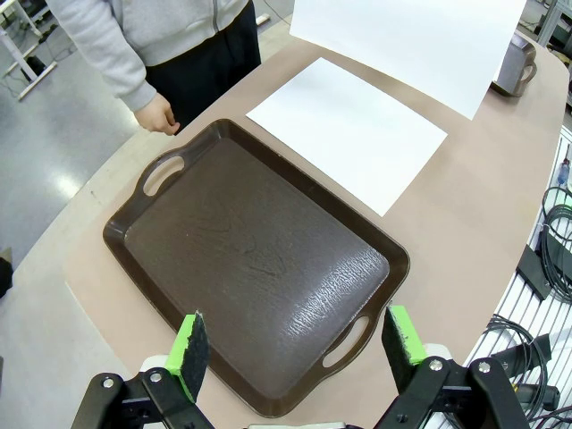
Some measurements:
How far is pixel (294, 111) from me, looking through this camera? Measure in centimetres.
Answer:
~56 centimetres.
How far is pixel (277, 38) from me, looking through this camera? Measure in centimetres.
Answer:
~198 centimetres.
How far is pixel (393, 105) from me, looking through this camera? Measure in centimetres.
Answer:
~55 centimetres.
